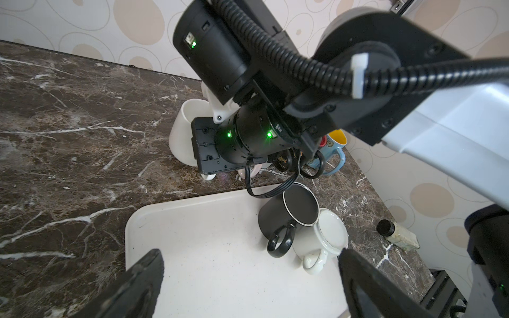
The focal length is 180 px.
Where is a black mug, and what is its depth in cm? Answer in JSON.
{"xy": [290, 210], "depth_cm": 29.8}
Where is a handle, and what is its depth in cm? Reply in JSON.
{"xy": [278, 252], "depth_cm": 28.7}
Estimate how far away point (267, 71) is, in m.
0.125
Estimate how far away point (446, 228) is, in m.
0.550
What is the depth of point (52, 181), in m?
0.264
